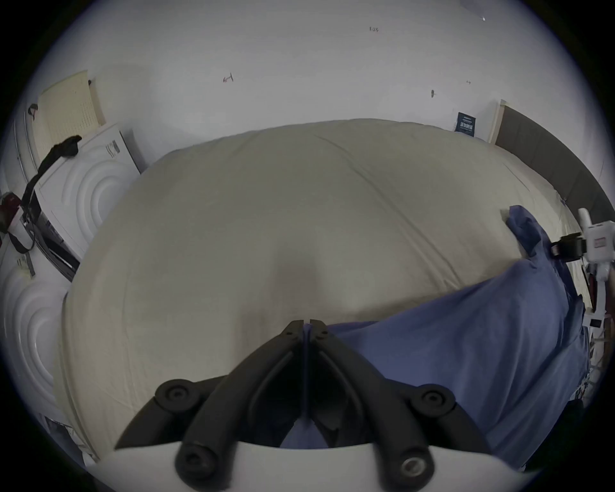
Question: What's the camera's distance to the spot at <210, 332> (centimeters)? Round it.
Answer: ~16 cm.

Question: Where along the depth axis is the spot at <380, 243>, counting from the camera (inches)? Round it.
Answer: ~9 in.

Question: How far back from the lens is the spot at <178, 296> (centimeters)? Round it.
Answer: ~19 cm.

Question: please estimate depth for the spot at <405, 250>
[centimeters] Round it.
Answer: ~21 cm.

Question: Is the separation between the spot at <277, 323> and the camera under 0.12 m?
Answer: No.

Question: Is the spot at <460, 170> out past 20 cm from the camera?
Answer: Yes.

